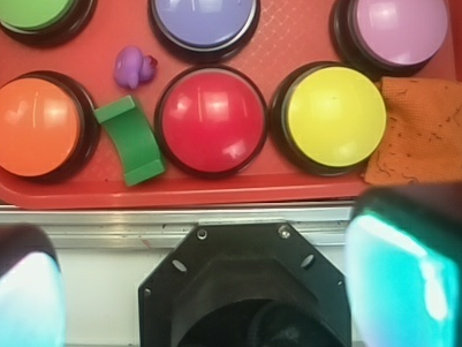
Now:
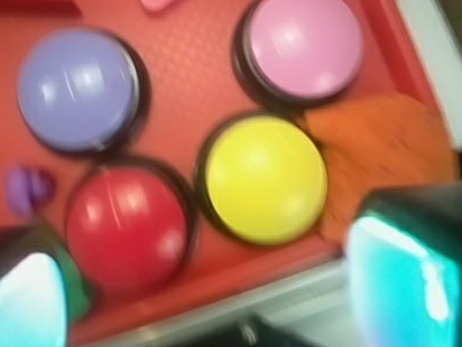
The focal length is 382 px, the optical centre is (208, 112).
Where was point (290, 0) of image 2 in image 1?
out of view
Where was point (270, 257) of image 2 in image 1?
[316, 181]
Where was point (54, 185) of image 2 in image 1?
[156, 73]
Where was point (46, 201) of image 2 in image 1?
[144, 86]
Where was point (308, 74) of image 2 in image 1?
[394, 46]
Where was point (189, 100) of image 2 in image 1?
[285, 41]
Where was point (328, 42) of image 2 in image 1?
[419, 25]
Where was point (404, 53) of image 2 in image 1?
out of view
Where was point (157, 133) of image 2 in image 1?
[251, 59]
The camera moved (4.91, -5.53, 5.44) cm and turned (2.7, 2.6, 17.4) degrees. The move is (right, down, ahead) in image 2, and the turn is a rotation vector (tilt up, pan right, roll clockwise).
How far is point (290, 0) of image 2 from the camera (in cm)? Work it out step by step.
In image 1: out of view, so can't triangulate
Depth by eye ≈ 27.2 cm
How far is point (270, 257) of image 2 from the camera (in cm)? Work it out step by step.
In image 1: (316, 181)
Lens distortion: small
Corrected for the turn = (316, 181) rotated by (-2.7, -2.6, -17.4) degrees = (317, 166)
Disparity in y = 166 - 257 = -91 px
Pixels from centre = 166 - 112 = 54 px
Depth = (focal length · move down - pixels from centre · move ahead) / disparity = (382 · (-5.53) - 54 · 5.44) / (-91) = (-2112.46 - 293.76) / (-91) = -2406.22 / (-91) = 26.4 cm
